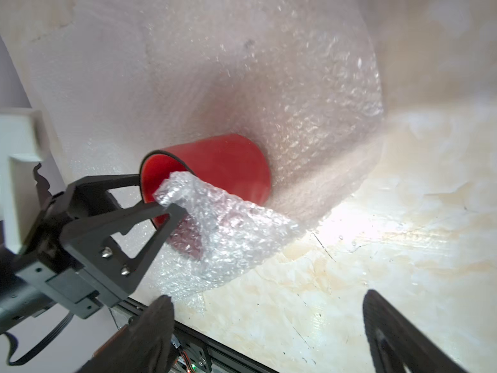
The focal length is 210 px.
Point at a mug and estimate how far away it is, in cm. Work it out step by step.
Pixel: (228, 165)
Edge pixels: (140, 167), (270, 169)
Apparent span = sqrt((270 - 140)^2 + (169 - 167)^2) = 130 px
Physical span: about 11.3 cm
Distance = focal length * physical span / apparent span = 210 * 11.3 / 130 = 18.3 cm
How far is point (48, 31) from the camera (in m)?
0.316
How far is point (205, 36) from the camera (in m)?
0.202
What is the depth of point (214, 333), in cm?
37.5
